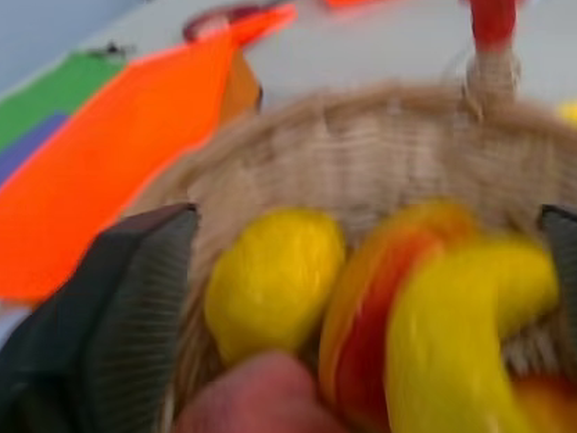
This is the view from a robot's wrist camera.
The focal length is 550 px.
Camera distance of the small round yellow fruit at <273, 283>? I need it in mm.
Answer: ~231 mm
Distance from camera: which is greater, the spot at pixel <473, 124> or the spot at pixel <398, 342>?
Answer: the spot at pixel <473, 124>
Distance from camera: which is greater, the spot at pixel <475, 412> or the spot at pixel <321, 372>?
Answer: the spot at pixel <321, 372>
